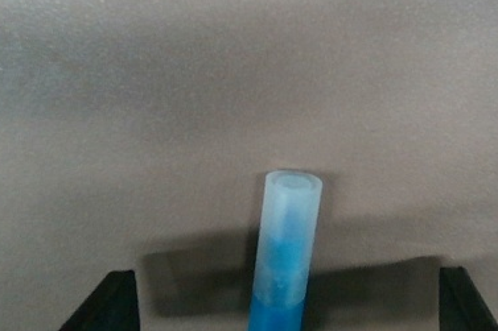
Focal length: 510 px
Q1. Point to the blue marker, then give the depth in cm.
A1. (278, 289), 13.9 centimetres

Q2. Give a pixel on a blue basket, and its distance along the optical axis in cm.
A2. I don't see the blue basket anywhere in the frame.

